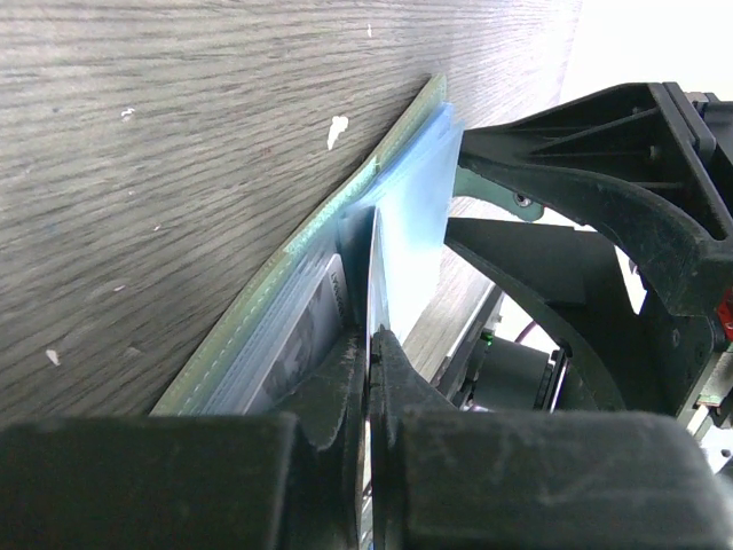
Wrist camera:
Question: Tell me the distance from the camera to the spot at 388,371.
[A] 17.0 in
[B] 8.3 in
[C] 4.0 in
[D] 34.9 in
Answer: [C]

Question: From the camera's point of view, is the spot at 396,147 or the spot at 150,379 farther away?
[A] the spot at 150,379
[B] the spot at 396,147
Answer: [B]

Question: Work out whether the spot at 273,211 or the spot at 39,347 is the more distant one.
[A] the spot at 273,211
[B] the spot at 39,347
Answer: [A]

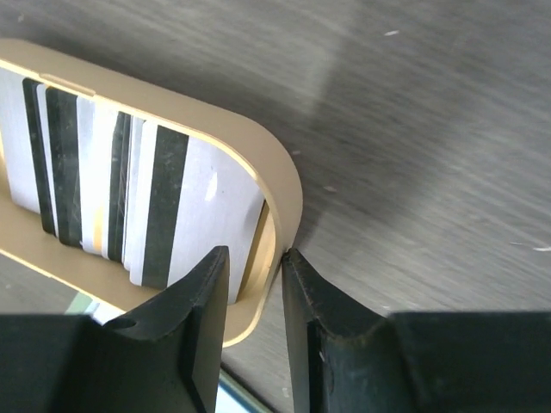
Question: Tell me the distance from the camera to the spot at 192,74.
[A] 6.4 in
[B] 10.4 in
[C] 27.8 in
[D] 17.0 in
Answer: [A]

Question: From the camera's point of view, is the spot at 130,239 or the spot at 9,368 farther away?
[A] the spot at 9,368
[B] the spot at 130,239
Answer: [B]

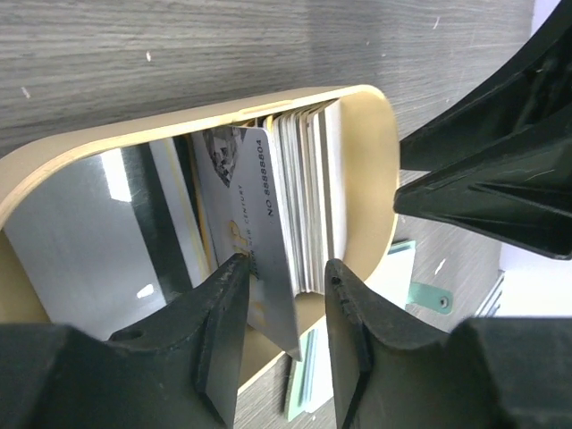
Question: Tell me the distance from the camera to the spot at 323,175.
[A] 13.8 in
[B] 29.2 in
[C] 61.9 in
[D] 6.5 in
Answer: [D]

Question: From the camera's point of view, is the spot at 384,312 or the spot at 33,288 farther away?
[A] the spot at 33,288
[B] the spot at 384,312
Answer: [A]

